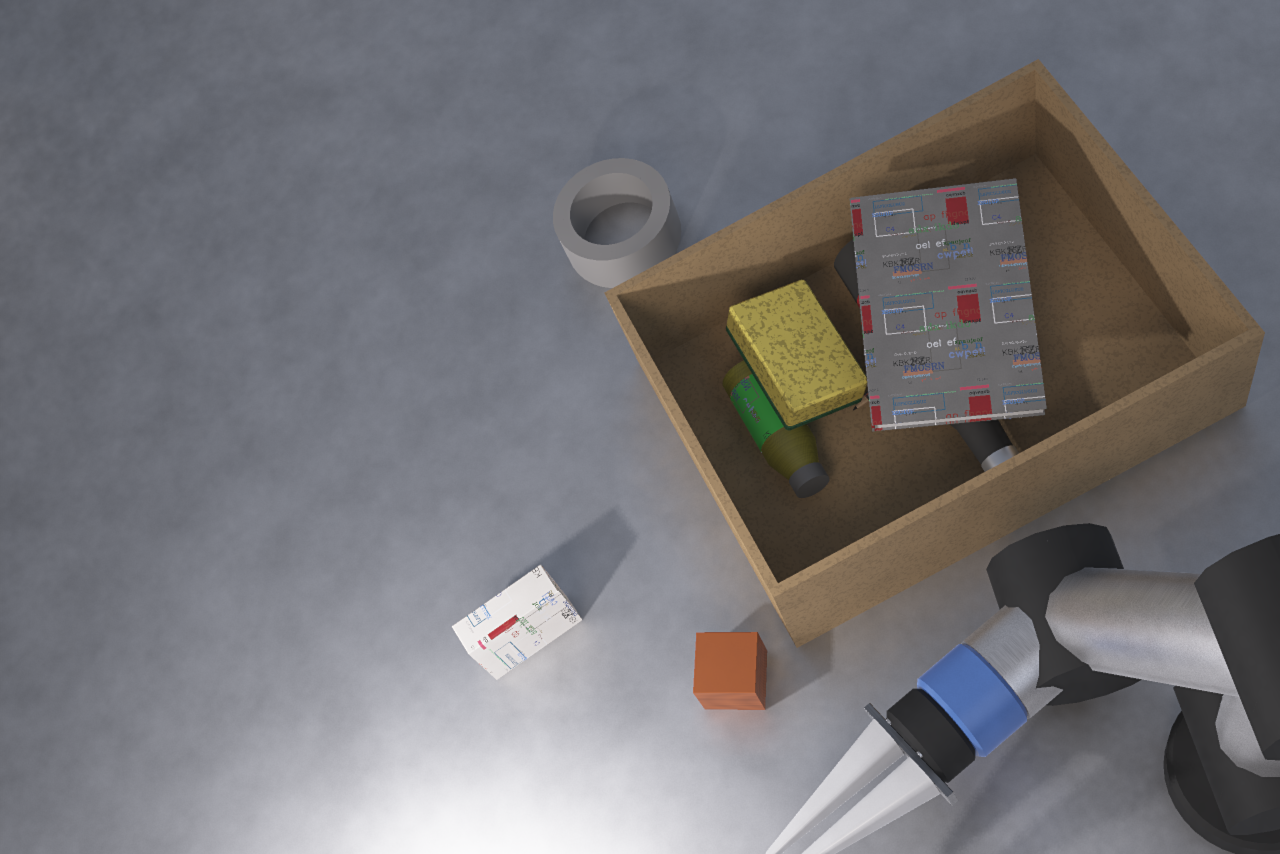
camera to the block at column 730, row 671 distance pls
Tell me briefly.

Maybe 45.6 in.

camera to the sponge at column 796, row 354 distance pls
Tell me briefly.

Maybe 48.6 in.

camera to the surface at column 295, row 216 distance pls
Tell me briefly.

Maybe 59.5 in.

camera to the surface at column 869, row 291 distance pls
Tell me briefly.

Maybe 47.3 in.

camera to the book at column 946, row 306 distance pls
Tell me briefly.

Maybe 46.7 in.

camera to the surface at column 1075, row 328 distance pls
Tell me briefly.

Maybe 49.8 in.

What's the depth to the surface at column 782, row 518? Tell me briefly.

About 49.3 in.

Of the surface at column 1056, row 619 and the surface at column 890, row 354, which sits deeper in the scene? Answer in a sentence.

The surface at column 890, row 354 sits farther back.

